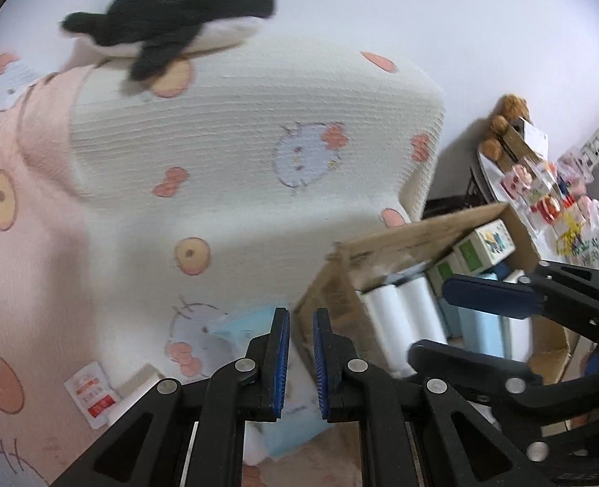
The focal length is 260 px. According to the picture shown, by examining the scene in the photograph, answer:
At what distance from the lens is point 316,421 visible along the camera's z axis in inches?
9.50

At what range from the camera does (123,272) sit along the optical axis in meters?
0.310

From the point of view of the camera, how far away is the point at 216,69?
8.10 inches

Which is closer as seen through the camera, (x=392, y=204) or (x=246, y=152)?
(x=246, y=152)

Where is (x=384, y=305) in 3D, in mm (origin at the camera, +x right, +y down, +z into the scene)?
(94, 69, 268)

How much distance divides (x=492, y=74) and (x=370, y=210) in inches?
20.80

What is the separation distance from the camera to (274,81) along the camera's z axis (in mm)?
233

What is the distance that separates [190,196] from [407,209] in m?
0.398

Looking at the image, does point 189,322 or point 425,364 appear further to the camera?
point 189,322

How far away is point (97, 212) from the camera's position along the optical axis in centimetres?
27.7

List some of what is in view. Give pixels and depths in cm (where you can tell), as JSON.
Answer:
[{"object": "cardboard box", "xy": [344, 302], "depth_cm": 17.6}, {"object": "red-and-white sachet", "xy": [93, 390]}, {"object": "teddy bear", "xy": [507, 118], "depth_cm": 52.3}, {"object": "light blue pack", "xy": [243, 332], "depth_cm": 27.9}, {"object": "orca plush", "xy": [177, 18]}, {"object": "side table", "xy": [494, 181], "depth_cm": 52.4}]

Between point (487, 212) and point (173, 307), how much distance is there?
16.84 inches

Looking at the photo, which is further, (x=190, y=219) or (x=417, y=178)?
(x=417, y=178)

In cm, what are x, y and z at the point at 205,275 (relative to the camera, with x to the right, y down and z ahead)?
(-13.2, 4.4, 34.3)

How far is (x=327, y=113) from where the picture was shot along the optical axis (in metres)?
0.289

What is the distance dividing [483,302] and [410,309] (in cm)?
17.8

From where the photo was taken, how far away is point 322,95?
263mm

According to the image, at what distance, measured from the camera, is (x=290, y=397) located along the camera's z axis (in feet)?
0.816
